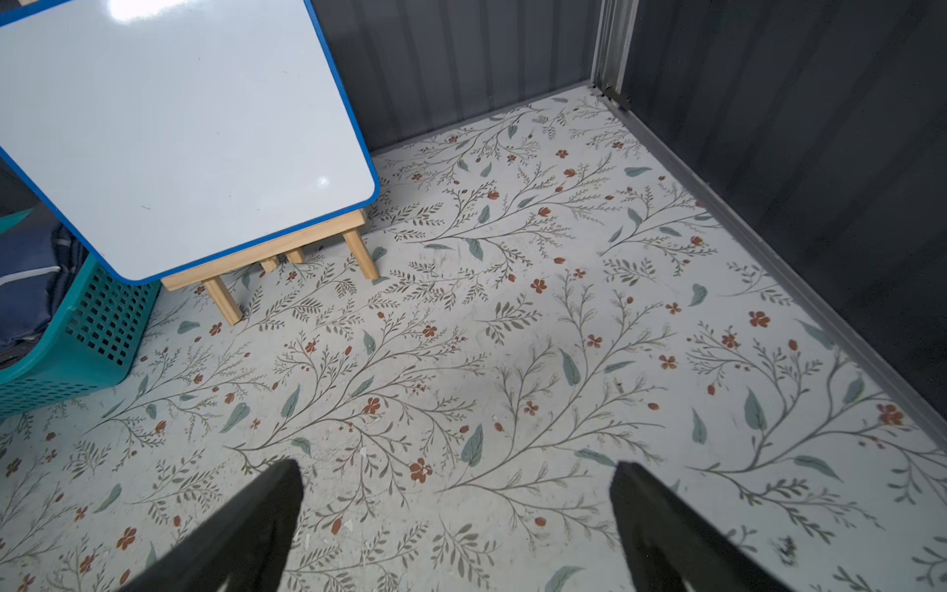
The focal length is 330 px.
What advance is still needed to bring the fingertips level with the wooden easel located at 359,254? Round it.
roughly 31 cm
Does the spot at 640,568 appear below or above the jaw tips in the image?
below
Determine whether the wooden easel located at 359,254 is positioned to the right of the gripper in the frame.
nope
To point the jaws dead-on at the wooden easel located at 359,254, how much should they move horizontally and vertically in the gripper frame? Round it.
12 cm left / 5 cm down
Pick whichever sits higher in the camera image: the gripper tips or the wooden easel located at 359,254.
the wooden easel located at 359,254
